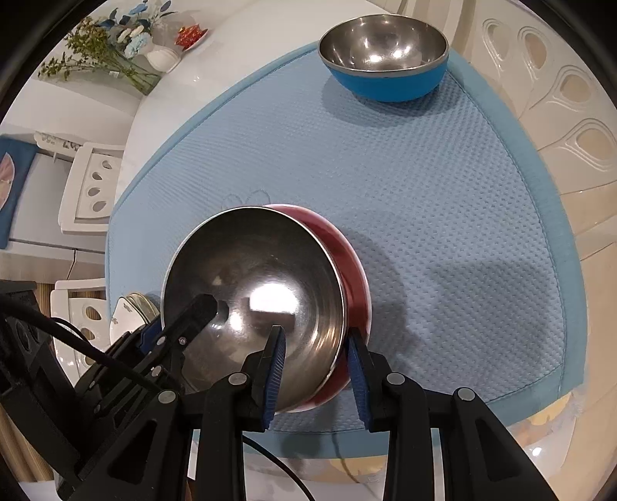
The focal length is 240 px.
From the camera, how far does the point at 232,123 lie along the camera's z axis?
257mm

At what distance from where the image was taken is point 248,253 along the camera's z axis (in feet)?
0.48

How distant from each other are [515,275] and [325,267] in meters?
0.14

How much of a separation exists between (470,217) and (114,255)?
593mm

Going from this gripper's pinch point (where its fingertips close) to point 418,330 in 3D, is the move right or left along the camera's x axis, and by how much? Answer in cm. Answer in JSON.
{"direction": "right", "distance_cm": 7.6}

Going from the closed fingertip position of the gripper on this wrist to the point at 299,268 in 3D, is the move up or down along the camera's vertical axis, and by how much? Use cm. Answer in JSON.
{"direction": "up", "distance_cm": 3.9}

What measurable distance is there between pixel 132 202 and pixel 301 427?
0.48 meters

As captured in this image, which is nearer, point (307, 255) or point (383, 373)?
point (383, 373)

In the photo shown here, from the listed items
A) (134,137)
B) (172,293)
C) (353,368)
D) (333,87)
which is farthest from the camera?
(134,137)

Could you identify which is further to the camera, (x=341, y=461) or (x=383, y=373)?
(x=341, y=461)

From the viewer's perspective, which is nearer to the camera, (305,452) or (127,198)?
(305,452)

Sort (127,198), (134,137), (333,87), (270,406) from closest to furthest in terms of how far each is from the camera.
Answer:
(270,406)
(333,87)
(127,198)
(134,137)

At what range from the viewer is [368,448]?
0.16 metres

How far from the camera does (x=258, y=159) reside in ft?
0.76

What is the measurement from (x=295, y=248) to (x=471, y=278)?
0.403 ft

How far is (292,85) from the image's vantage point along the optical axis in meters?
0.22

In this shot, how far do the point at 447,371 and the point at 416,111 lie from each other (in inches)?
8.46

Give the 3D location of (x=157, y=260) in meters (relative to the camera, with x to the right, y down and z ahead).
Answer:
(-0.224, -0.019, 0.296)

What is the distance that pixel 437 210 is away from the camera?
153mm

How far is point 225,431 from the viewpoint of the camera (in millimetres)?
49

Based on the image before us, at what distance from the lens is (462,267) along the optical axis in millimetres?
144

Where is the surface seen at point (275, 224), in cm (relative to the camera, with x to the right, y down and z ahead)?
(-2.0, -2.8, 13.3)

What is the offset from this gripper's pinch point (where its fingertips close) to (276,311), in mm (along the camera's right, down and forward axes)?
(-22, -13, 16)

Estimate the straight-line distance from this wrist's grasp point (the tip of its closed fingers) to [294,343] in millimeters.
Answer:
16

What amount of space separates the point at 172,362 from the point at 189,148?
329 millimetres

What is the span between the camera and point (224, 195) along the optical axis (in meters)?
0.25

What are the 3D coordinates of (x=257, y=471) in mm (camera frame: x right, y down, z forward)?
(-63, 234, 204)
